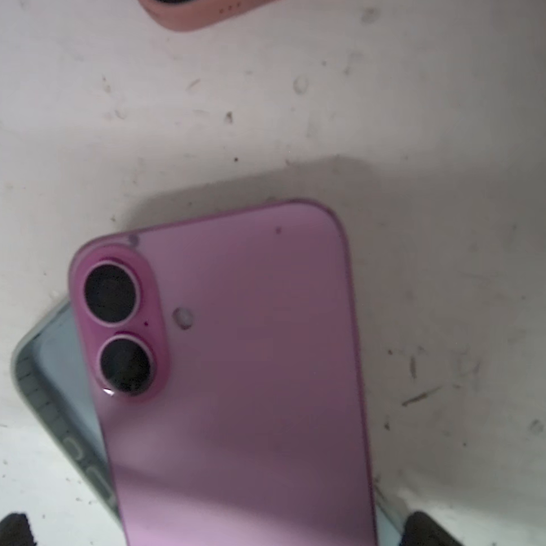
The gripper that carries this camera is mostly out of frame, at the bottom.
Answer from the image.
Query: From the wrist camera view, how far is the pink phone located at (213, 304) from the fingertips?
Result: 53 mm
